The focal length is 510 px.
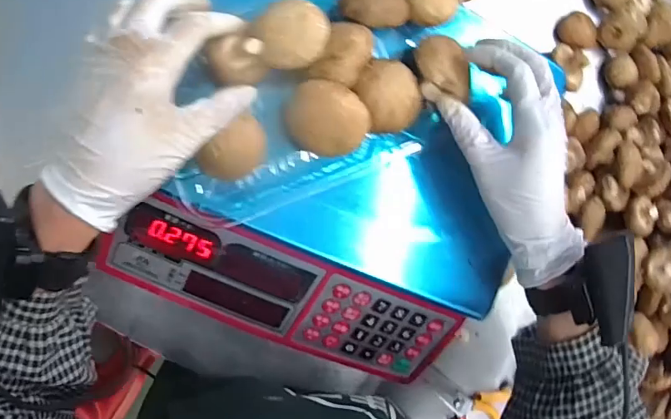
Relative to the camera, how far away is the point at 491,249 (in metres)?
0.393

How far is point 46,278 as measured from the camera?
0.235m

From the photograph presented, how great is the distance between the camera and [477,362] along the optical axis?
508 millimetres

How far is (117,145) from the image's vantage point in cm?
23.8

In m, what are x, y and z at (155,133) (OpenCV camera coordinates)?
(-0.093, -0.039, 0.250)

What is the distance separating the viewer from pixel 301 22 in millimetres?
295

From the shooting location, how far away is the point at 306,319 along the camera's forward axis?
40.9 cm

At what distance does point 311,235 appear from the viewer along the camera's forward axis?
1.222 feet

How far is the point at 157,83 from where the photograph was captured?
9.64 inches

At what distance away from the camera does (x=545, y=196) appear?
0.308 metres
